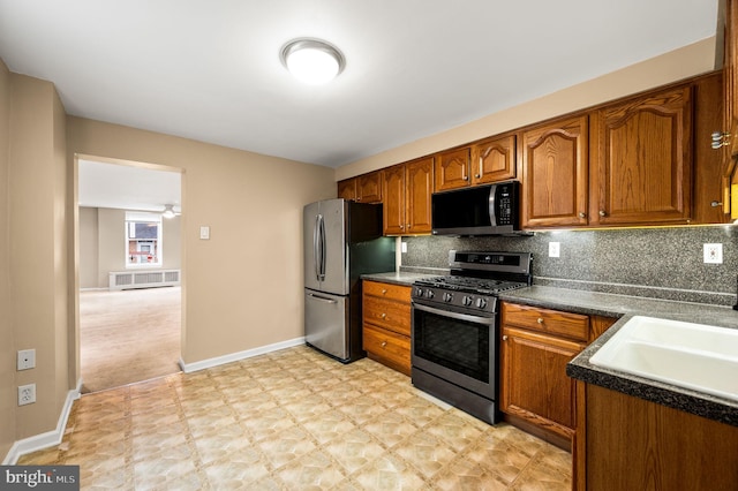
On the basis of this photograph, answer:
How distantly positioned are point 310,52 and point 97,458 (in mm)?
2605

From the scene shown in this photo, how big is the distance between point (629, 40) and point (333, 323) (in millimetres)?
3102

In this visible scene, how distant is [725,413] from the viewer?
672 millimetres

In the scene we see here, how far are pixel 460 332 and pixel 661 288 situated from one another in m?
1.25

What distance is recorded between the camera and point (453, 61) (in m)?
1.82

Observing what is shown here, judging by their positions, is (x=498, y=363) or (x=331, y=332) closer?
(x=498, y=363)

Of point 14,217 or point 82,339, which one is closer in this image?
point 14,217

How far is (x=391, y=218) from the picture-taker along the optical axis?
3.40 m

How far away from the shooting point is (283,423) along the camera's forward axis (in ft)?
7.18

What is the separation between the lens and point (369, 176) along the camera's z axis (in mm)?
3686

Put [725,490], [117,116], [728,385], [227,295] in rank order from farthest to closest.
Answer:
[227,295]
[117,116]
[728,385]
[725,490]

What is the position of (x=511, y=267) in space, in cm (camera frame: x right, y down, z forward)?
(119, 19, 261)

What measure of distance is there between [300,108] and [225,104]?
1.80 feet

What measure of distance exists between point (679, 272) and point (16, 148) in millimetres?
4087

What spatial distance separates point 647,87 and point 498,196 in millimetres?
1014

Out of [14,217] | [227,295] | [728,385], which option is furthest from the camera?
[227,295]

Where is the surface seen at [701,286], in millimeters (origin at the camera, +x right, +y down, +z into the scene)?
(1927, 237, 1815)

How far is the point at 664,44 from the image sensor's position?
1.64 metres

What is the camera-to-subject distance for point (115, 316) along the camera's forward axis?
18.0 ft

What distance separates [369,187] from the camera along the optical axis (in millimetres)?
3682

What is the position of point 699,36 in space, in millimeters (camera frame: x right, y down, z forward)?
(1665, -1055, 1579)

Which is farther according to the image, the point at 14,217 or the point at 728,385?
the point at 14,217

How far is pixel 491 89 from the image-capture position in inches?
83.8
